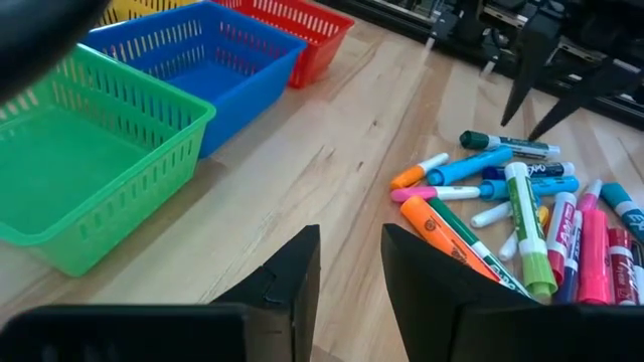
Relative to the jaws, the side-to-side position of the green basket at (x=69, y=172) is 6.7 inches left.
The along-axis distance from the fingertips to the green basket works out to 3.7 inches.
